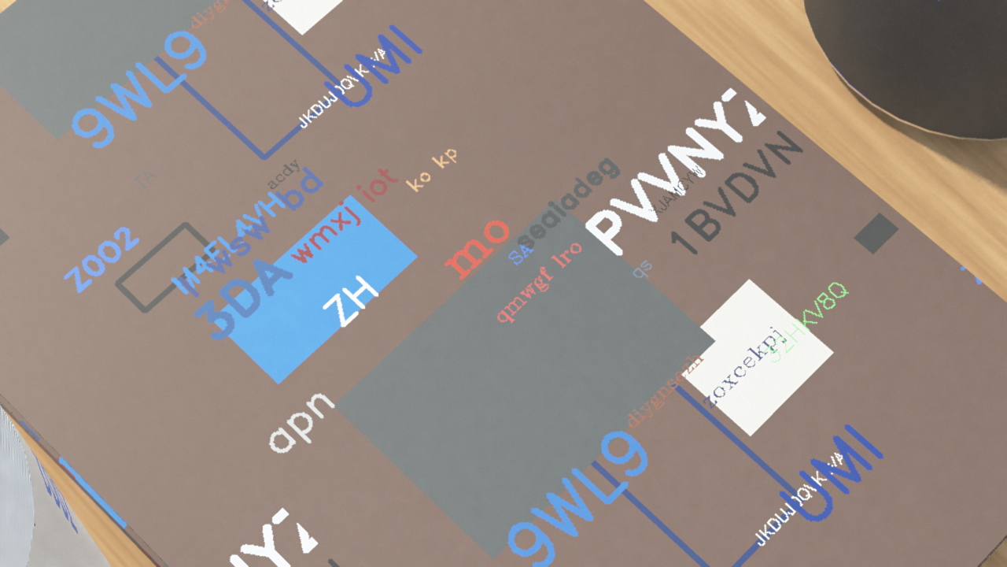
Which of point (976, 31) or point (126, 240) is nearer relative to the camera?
point (976, 31)

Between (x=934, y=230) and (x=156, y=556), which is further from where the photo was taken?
(x=934, y=230)

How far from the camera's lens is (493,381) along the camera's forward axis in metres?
0.41

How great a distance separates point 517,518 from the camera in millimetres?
404

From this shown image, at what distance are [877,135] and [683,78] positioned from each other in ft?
0.14

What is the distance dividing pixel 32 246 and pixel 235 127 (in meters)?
0.05

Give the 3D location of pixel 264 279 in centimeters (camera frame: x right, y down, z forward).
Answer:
(-4.8, -0.1, 42.5)

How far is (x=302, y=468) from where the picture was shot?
409mm

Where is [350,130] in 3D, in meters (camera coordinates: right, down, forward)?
(-0.032, -0.032, 0.437)

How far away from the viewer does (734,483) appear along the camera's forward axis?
40.7 cm

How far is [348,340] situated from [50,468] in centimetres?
6.4

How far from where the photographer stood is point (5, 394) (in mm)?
416

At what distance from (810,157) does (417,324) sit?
8.8 cm

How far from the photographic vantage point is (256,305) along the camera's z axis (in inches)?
16.63

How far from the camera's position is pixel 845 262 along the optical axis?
1.392 ft

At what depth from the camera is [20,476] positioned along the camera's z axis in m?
0.29

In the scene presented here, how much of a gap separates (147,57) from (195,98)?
0.57 inches

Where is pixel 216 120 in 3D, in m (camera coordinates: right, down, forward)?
(-0.059, -0.034, 0.439)

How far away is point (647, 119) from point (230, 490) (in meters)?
0.11

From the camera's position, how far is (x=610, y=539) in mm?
403
